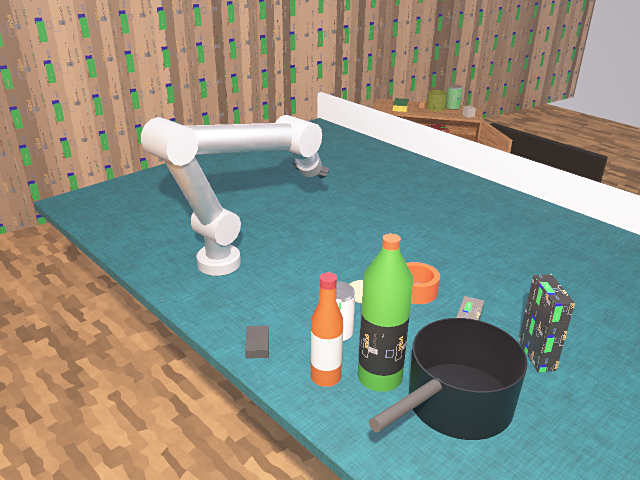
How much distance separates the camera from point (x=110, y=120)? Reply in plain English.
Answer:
Measured from the camera, point (x=110, y=120) is 3.51 m away.
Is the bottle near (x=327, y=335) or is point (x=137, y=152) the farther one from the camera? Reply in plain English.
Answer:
As for the bottle near (x=327, y=335) and point (x=137, y=152), the farther away is point (x=137, y=152).
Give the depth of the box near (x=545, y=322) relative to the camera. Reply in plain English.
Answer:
Looking through the camera, the box near (x=545, y=322) is about 1.17 m away.
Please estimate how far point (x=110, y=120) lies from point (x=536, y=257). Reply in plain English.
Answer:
The segment joining point (x=110, y=120) and point (x=536, y=257) has a length of 2.71 m.
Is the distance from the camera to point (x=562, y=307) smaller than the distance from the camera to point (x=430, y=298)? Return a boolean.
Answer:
true
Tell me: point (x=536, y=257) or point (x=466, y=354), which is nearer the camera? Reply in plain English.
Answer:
Checking point (x=536, y=257) against point (x=466, y=354), the one with less depth is point (x=466, y=354).
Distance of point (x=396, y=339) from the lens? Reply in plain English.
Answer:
The distance between the camera and point (x=396, y=339) comes out to 1.10 m.
